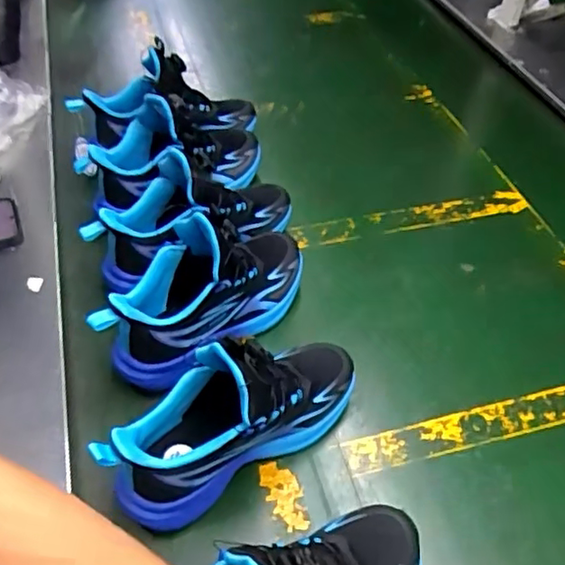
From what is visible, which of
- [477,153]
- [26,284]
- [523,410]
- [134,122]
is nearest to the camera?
[523,410]

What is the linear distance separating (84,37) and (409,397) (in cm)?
94.9

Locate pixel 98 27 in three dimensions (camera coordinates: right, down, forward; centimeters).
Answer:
(-35.1, -48.8, 114.6)

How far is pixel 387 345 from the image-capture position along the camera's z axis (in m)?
0.647

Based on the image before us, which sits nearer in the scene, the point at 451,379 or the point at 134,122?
the point at 451,379

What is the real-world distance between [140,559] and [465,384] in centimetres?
40.3

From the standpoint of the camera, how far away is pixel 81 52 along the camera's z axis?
115.7cm

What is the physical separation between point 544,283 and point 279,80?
1.900 feet

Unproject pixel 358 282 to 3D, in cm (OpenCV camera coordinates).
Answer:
(9.1, 0.1, 71.4)

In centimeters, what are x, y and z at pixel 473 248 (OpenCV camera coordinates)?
(23.9, -4.2, 75.0)

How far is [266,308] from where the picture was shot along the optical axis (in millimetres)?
636

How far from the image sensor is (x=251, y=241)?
68.0cm

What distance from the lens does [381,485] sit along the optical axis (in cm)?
53.8

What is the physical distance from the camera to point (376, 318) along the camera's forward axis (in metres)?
0.674

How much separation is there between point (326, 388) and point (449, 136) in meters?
0.558

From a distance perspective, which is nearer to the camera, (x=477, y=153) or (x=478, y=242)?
(x=478, y=242)

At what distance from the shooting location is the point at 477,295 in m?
0.702

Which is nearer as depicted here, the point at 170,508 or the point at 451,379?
the point at 170,508

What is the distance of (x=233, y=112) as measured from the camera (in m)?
0.844

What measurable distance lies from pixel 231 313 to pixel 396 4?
84.4 centimetres

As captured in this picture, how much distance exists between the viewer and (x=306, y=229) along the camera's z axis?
30.11 inches

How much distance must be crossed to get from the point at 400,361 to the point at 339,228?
20.8 cm

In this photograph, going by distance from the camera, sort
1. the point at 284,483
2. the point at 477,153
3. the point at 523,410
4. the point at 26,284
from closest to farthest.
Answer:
1. the point at 284,483
2. the point at 523,410
3. the point at 26,284
4. the point at 477,153
